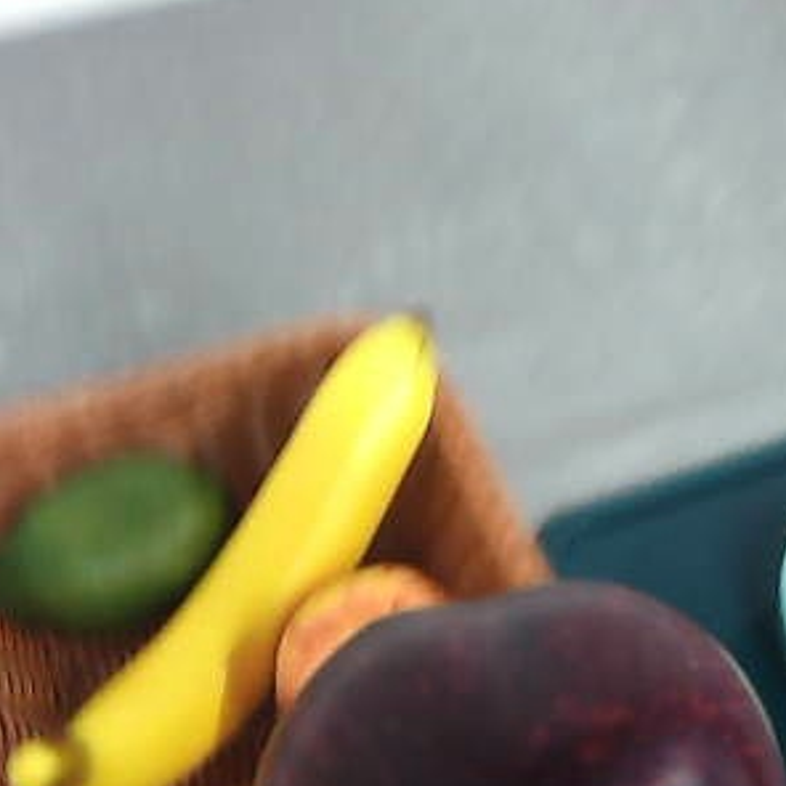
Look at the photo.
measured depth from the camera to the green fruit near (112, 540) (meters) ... 0.393
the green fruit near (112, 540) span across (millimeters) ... 58
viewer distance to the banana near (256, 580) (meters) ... 0.392
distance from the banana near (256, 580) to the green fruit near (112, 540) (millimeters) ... 48
